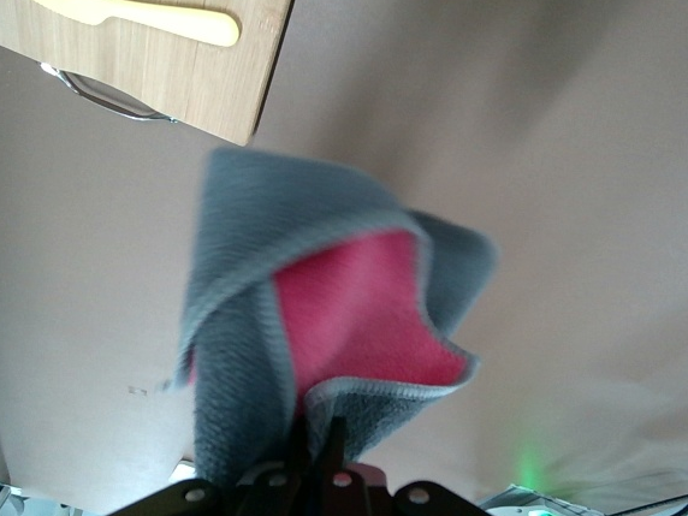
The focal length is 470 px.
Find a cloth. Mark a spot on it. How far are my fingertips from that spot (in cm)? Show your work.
Where the fingertips would meet: at (323, 444), depth: about 16.4 cm
Cloth: at (328, 297), depth: about 18.8 cm
Ahead = object depth - fingertip depth = 18.8 - 16.4 = 2.4 cm
Right of the fingertips: about 0.1 cm
Down from the fingertips: about -5.1 cm
Distance = sqrt(ahead^2 + right^2 + down^2) = sqrt(2.4^2 + 0.1^2 + (-5.1)^2) = 5.6 cm
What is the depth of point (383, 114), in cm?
37.8
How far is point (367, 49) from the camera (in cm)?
34.5
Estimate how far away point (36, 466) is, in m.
0.995
